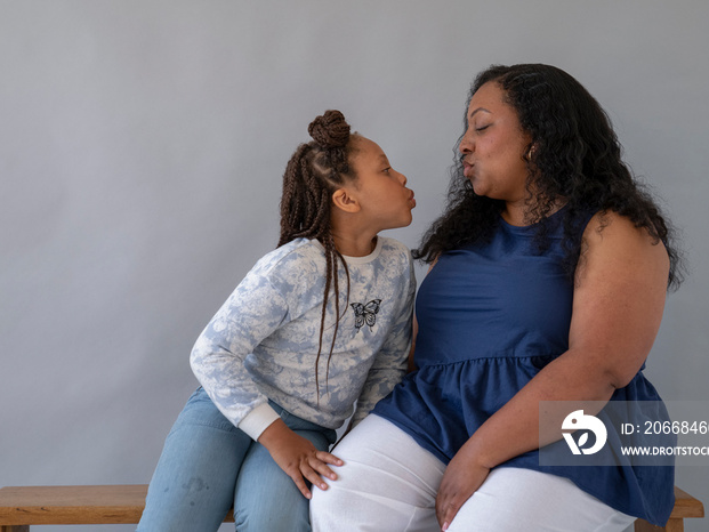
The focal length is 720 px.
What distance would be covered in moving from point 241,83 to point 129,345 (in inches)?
37.1

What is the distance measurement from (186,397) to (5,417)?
0.60 meters

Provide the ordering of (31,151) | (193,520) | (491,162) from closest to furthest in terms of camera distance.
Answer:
(193,520)
(491,162)
(31,151)

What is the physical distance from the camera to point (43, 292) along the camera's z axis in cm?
236

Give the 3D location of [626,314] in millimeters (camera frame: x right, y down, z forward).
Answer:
(555, 99, 1461)

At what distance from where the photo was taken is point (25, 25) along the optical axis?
2.32 m

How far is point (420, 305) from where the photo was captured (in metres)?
1.82

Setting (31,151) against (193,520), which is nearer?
(193,520)

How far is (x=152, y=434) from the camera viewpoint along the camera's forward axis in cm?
241

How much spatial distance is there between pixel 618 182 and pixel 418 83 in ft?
3.03

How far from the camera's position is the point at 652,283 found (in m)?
1.50

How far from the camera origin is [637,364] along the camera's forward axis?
4.89 feet

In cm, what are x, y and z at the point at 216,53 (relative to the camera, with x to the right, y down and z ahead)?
(-45, -70, 236)

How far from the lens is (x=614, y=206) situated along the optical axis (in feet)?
5.26

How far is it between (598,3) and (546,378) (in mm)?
1476

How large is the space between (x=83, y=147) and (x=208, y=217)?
0.46 metres

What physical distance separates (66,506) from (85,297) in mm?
831

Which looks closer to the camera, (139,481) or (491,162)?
(491,162)

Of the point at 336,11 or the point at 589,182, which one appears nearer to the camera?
the point at 589,182

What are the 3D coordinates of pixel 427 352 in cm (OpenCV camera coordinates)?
(18, 21, 177)

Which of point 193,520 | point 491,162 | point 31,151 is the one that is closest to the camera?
point 193,520

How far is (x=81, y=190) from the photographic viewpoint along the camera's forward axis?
7.69 feet

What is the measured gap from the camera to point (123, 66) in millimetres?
2346
